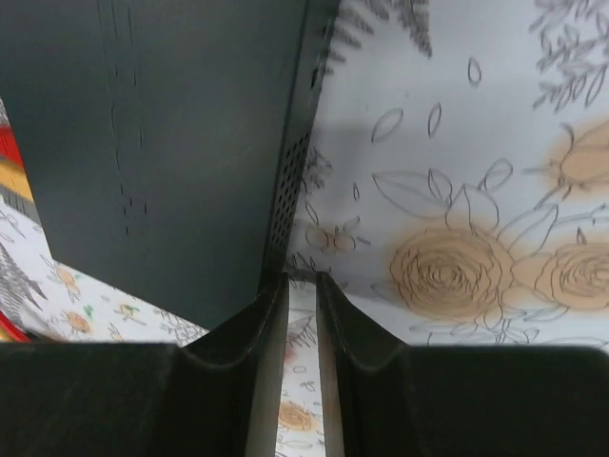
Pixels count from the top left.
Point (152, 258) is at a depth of 0.150 m.
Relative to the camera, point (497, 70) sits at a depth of 0.092 m.
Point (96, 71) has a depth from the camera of 0.112 m.
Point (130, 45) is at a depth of 0.103 m.
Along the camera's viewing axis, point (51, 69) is 0.118 m out.
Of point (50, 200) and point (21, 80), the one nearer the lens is point (21, 80).
